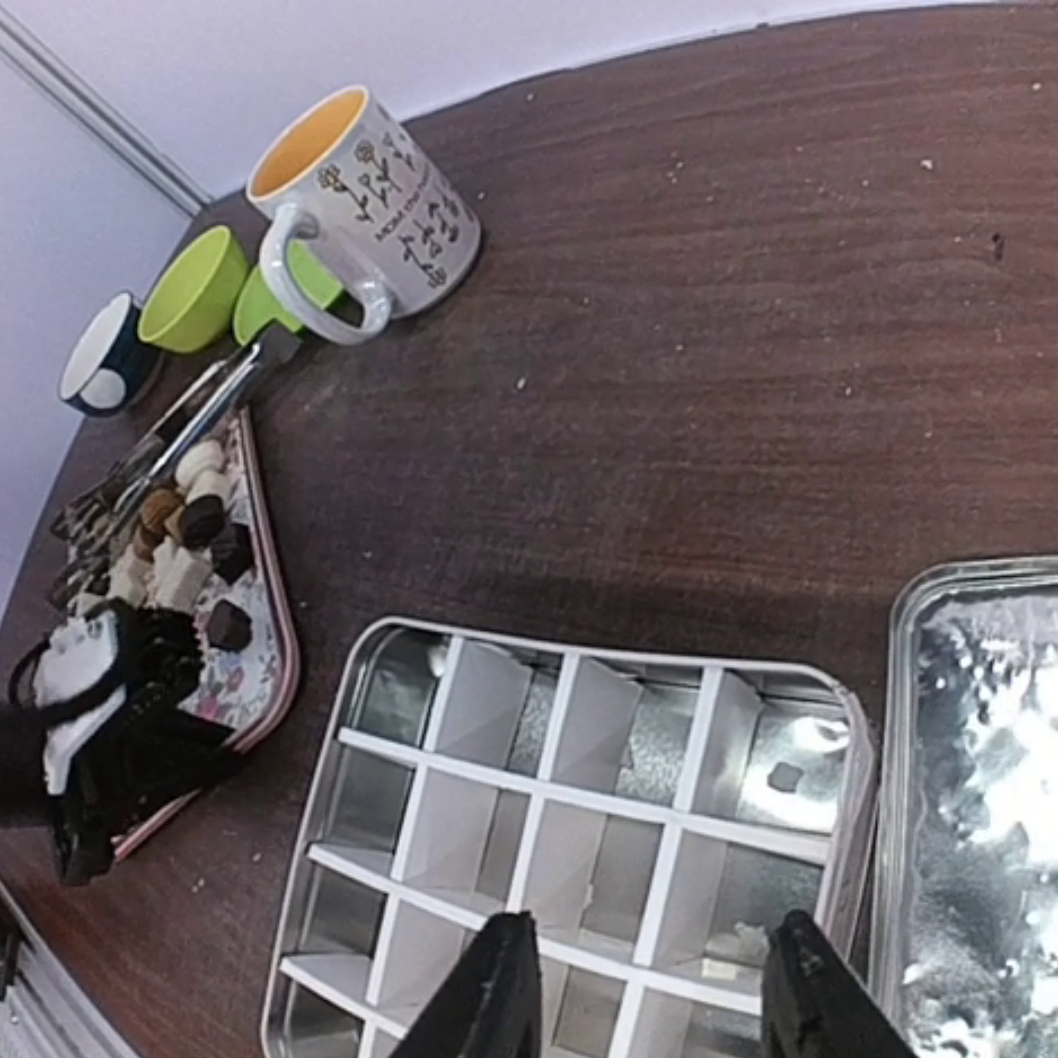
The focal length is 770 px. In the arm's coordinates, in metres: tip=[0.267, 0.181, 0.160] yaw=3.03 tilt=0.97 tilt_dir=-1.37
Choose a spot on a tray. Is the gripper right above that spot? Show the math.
Tray: pixel (468, 743)
Where the gripper would land: (841, 917)
Offset right in the picture ≈ -0.118 m
Offset up in the picture ≈ 0.063 m
Picture right, in the arm's axes = (cos(yaw), sin(yaw)) = (cos(3.03), sin(3.03)) = (-0.994, 0.111)
Picture up, in the arm's axes = (-sin(yaw), cos(yaw)) = (-0.111, -0.994)
Move = offset right · picture right + offset up · picture up = -0.118 · (-0.994, 0.111) + 0.063 · (-0.111, -0.994) = (0.110, -0.076) m
Goal = tip + move = (0.267, 0.181) + (0.110, -0.076) = (0.377, 0.105) m
Distance to move = √(0.110² + (-0.076)²) = 0.134 m
Lined up (within 0.02 m)? 0.134 ≥ 0.02, so no
